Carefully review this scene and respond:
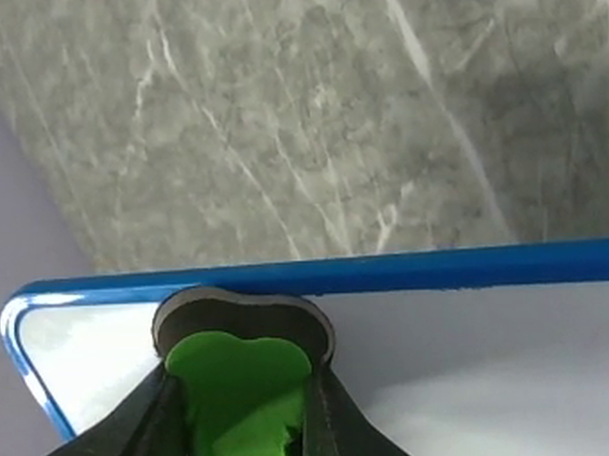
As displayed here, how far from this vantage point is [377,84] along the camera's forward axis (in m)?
0.223

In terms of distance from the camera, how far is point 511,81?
0.605 feet

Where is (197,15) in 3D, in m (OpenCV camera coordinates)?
(-0.042, -0.082, 0.278)

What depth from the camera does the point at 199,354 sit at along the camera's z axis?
129mm

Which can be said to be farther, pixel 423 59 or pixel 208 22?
pixel 208 22

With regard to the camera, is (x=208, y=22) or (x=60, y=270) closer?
(x=208, y=22)

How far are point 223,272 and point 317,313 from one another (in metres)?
0.021

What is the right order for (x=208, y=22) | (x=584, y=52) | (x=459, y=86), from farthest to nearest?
(x=208, y=22) > (x=459, y=86) > (x=584, y=52)

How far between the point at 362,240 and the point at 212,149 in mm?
95

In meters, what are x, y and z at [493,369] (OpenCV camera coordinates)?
(0.036, 0.027, 0.133)

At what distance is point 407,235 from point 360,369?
0.362 feet

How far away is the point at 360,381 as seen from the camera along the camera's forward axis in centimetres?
14.7

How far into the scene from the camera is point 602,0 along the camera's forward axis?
157mm

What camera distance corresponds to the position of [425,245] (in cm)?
24.5

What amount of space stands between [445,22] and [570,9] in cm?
3.6

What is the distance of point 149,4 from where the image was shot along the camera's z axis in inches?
11.90

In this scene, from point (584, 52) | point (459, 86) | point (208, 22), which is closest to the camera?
point (584, 52)

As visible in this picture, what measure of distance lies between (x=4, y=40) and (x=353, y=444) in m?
0.460

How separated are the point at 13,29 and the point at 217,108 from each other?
22.1 cm

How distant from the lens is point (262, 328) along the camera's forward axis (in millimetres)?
133

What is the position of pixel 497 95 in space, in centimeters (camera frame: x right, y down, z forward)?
(5.0, -3.4, 19.0)

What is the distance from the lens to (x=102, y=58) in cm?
36.7

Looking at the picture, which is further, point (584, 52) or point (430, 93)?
point (430, 93)
